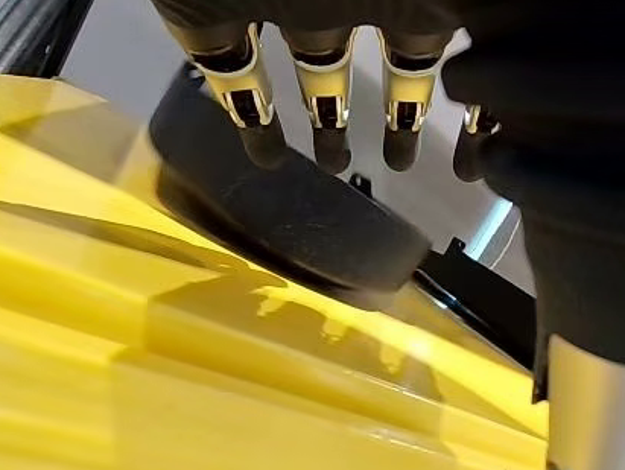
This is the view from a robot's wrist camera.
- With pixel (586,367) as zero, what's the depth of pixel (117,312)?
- 3.5 cm
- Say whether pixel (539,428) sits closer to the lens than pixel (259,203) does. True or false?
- true
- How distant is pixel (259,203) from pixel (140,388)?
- 11.6 cm
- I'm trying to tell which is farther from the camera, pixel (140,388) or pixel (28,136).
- pixel (28,136)
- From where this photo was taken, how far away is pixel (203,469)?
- 10.1 cm
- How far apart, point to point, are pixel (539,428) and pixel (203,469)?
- 11.2 cm
